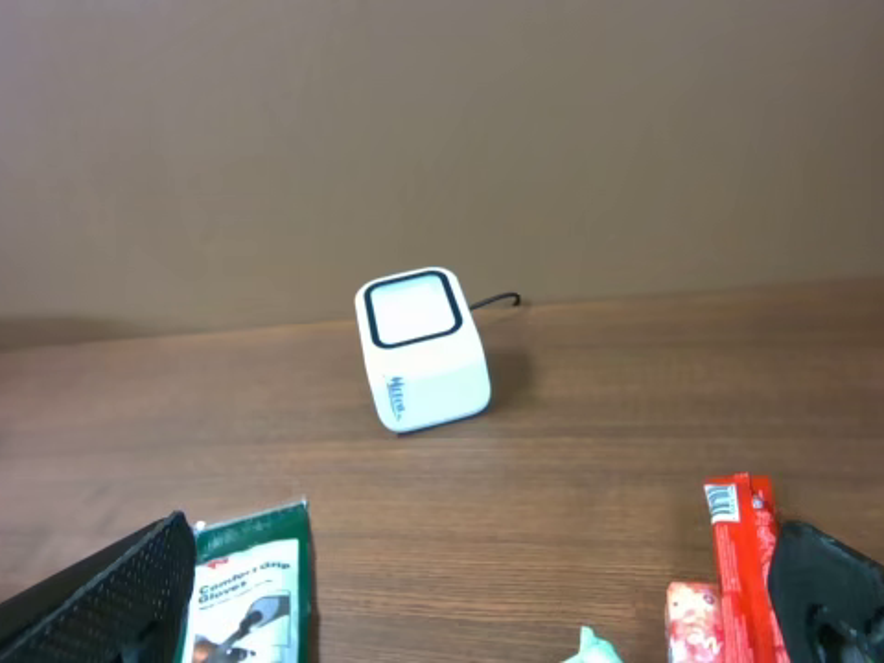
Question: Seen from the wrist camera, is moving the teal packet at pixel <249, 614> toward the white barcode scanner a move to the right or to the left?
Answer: Right

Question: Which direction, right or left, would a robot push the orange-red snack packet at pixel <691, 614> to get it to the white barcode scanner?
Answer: Left

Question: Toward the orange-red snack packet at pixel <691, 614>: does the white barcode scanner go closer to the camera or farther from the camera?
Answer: Closer

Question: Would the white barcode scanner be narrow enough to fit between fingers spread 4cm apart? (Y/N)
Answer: N

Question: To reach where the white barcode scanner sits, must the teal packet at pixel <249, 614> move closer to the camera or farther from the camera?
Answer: Farther

